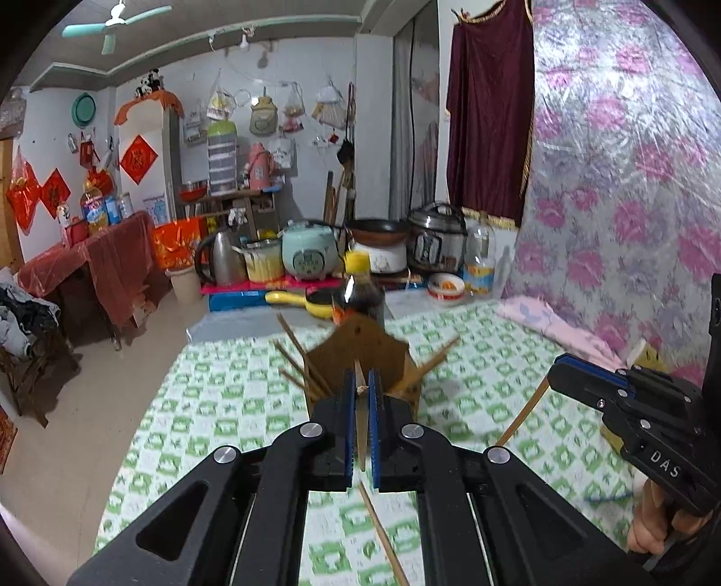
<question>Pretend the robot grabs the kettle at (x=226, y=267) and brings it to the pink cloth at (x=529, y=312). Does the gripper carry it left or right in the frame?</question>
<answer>right</answer>
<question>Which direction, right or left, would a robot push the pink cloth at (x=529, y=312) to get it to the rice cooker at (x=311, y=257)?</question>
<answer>left</answer>
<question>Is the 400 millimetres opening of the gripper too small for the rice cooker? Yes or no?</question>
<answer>no</answer>
